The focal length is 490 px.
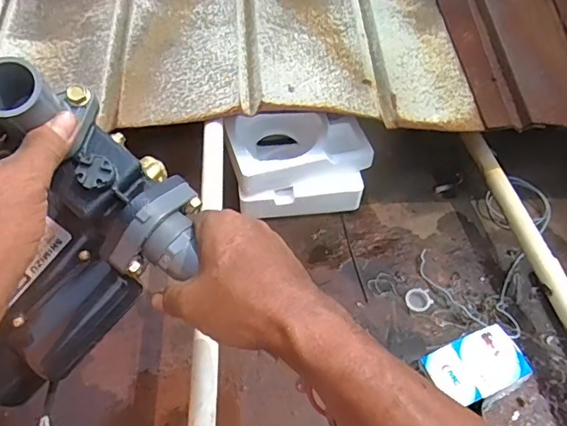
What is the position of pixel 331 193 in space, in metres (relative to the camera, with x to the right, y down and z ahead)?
(0.077, -0.031, 0.791)

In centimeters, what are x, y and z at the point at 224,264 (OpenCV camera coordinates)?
(-3.8, 3.2, 31.3)

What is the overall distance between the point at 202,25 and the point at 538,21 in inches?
22.20

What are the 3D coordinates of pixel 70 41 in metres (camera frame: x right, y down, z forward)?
(-0.341, -0.274, 0.792)

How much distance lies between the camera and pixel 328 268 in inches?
30.48

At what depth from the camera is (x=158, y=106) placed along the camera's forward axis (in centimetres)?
69.9

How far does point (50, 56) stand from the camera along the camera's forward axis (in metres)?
0.777

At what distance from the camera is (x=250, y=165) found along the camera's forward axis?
2.392 feet

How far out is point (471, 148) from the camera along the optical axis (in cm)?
82.3

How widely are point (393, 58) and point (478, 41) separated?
154 millimetres

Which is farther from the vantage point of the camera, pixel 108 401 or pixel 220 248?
pixel 108 401

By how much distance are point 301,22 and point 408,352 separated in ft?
1.793

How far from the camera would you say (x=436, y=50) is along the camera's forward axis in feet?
2.654

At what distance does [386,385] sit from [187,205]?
201 mm

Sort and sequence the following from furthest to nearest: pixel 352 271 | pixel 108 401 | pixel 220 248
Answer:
pixel 352 271
pixel 108 401
pixel 220 248

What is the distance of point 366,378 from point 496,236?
63.0cm

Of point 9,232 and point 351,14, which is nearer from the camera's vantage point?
point 9,232

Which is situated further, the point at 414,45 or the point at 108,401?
the point at 414,45

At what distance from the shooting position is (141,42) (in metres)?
0.771

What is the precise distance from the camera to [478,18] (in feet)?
2.747

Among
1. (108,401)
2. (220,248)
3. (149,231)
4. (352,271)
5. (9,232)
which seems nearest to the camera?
(9,232)

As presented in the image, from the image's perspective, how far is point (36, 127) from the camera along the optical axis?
315 millimetres

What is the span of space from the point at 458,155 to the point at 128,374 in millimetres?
647
